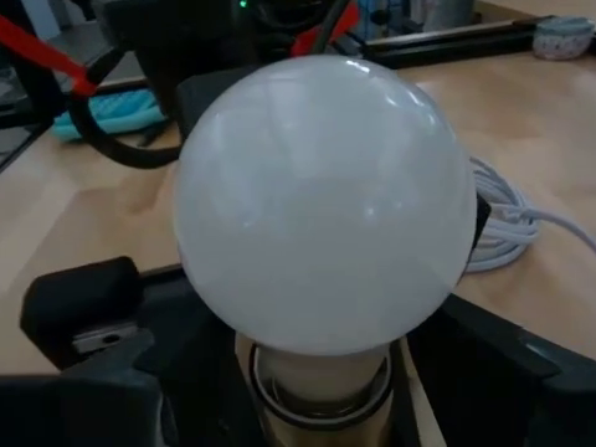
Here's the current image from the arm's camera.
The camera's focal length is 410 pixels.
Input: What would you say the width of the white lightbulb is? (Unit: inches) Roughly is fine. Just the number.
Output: 2
